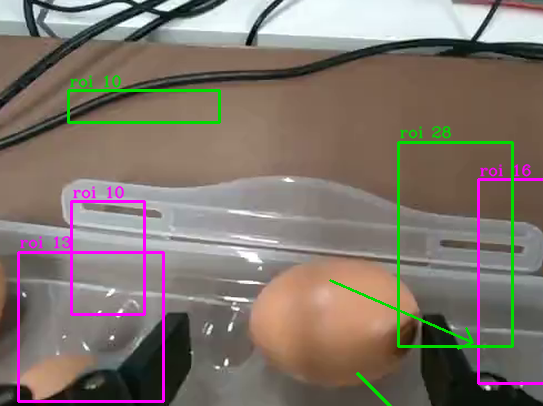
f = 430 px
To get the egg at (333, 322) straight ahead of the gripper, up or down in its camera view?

Up.

